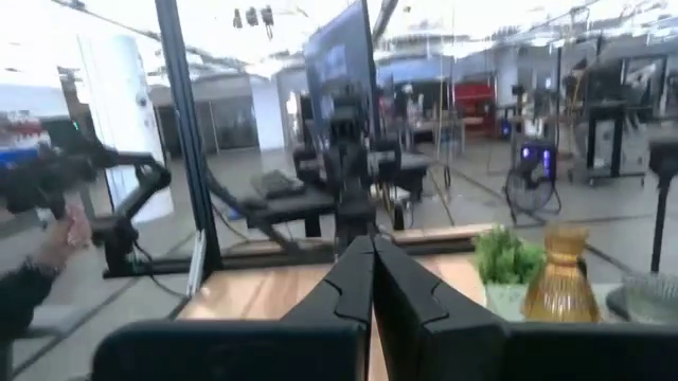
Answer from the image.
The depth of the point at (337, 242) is 878 mm.
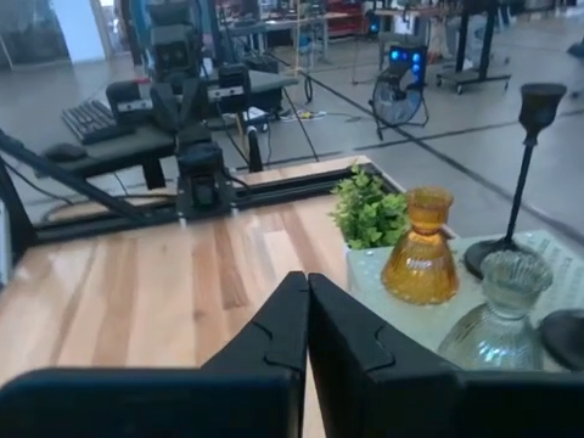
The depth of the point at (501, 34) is 4936 mm.
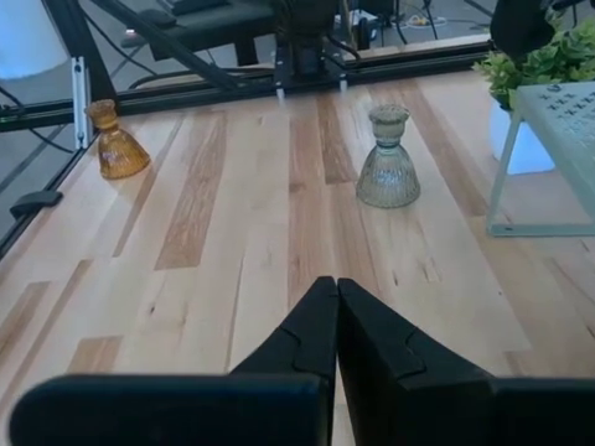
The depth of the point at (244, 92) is 693 mm.
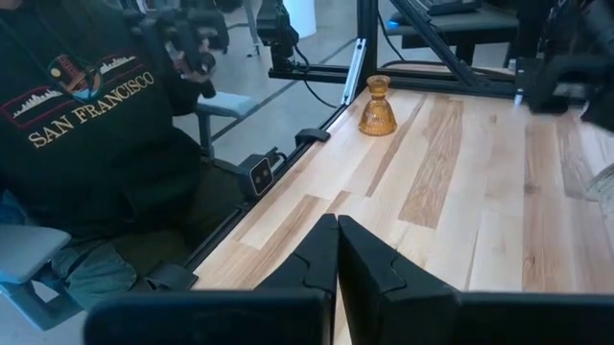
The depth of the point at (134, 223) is 591 mm.
